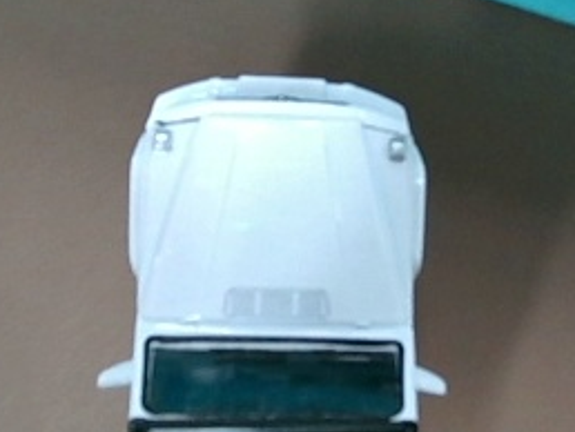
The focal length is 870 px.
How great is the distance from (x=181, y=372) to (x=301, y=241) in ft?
0.091

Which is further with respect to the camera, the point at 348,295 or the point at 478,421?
the point at 478,421

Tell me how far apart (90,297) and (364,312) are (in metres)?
0.117

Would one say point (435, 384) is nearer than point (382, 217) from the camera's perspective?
No

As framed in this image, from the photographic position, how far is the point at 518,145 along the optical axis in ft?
0.741

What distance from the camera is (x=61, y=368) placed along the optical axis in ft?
0.776

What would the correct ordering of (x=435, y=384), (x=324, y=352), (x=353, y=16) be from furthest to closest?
1. (x=353, y=16)
2. (x=435, y=384)
3. (x=324, y=352)

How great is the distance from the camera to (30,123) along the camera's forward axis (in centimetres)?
23.0

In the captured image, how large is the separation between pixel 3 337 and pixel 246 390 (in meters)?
0.127

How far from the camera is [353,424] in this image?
0.128 meters

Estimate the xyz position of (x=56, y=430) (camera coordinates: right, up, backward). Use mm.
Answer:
(-63, -59, -239)

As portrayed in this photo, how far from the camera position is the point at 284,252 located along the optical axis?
5.41 inches

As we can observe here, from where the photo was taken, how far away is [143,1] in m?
0.225

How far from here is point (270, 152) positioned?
0.139 m

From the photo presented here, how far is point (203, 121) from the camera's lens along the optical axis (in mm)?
140

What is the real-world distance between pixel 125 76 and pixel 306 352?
11.8cm

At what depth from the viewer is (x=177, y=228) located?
0.138 metres

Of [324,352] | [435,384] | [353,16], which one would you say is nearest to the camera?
[324,352]

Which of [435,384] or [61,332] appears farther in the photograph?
[61,332]

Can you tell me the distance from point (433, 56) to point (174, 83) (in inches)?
2.67

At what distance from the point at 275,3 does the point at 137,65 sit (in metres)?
0.039

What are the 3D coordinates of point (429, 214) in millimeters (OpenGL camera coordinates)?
(38, 0, -228)

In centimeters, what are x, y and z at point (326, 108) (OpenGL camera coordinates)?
(0.6, 1.8, -14.1)
